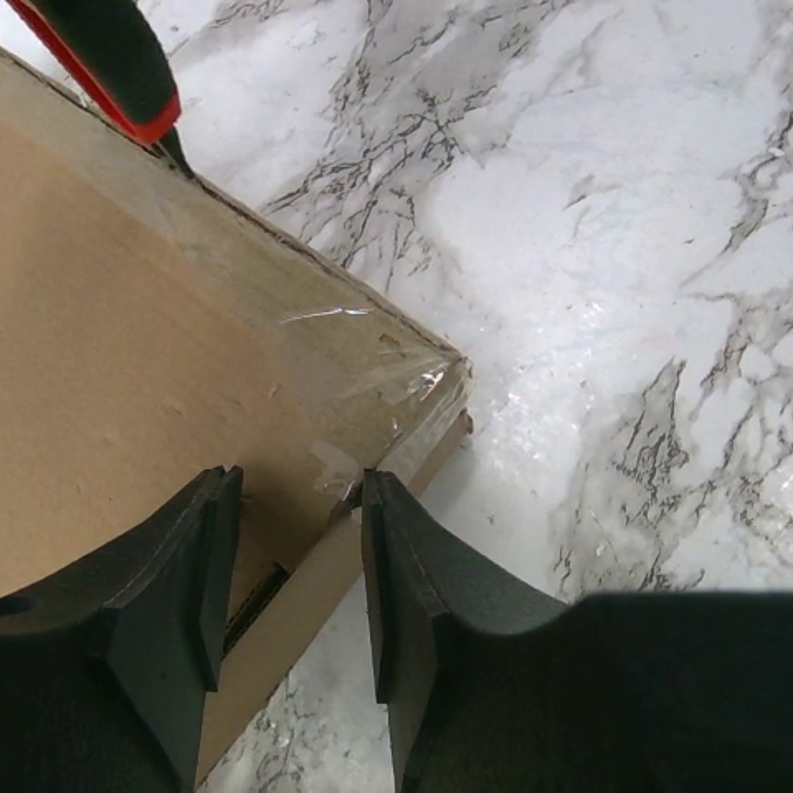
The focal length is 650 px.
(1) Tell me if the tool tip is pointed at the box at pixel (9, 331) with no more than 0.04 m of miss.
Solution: nope
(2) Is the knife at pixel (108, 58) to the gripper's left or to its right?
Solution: left
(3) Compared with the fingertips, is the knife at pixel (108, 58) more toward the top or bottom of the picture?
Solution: top
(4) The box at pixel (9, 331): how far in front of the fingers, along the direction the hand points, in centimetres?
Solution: around 5.2 cm
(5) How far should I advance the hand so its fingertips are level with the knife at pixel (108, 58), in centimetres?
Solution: around 5.6 cm
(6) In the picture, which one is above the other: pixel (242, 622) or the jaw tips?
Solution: the jaw tips
